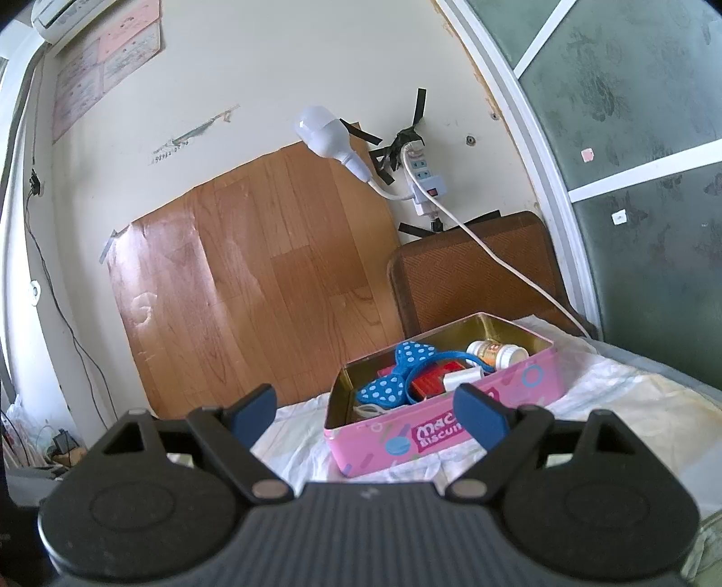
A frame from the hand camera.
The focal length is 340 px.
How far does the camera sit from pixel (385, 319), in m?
about 0.693 m

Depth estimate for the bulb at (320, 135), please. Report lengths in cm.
about 53.0 cm

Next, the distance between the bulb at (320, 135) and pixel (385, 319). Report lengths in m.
about 0.385 m

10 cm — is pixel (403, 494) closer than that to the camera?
yep

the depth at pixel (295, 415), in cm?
about 62.0 cm

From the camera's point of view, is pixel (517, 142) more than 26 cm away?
yep

